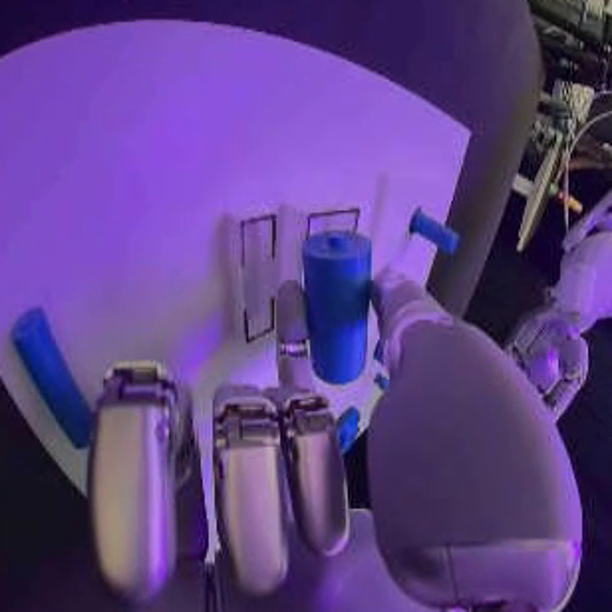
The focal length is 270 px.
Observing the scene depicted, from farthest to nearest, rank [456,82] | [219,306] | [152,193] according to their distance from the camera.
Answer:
[456,82] → [219,306] → [152,193]

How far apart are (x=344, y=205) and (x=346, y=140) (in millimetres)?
34

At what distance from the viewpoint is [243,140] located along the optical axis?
0.369ft

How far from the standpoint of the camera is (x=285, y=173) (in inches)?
5.26

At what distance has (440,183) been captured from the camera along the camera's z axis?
24.4 cm

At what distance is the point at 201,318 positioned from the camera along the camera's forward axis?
13.2cm

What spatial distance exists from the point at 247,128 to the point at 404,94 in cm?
12.2

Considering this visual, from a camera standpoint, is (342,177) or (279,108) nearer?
(279,108)

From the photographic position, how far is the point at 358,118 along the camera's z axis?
0.488ft

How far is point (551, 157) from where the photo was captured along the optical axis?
91.5cm

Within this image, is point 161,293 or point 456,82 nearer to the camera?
point 161,293

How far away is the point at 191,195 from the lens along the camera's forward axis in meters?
0.107

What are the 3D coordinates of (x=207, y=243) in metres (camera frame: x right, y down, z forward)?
(-0.046, -0.024, 0.120)

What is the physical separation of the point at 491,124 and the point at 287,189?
13.17 inches

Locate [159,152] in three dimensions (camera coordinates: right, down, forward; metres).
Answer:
(-0.057, -0.049, 0.092)

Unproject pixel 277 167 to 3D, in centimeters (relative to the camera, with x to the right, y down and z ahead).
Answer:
(-1.5, -5.6, 12.9)

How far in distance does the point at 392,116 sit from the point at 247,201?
0.377ft

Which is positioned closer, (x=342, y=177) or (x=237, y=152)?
(x=237, y=152)

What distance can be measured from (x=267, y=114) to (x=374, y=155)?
8.6 cm

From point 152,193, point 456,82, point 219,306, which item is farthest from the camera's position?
point 456,82

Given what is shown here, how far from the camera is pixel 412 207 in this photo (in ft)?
0.736

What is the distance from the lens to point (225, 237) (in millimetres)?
125
